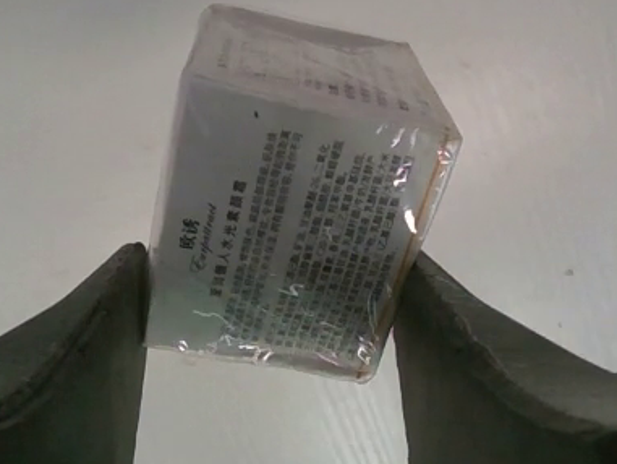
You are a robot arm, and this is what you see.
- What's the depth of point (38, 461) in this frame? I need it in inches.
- 3.0 in.
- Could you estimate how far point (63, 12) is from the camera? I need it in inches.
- 8.6 in.
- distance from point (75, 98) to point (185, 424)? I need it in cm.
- 14.8 cm.
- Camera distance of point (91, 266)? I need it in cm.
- 26.2 cm.
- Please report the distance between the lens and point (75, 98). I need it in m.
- 0.232 m.
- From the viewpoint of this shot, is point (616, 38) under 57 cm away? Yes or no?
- Yes.
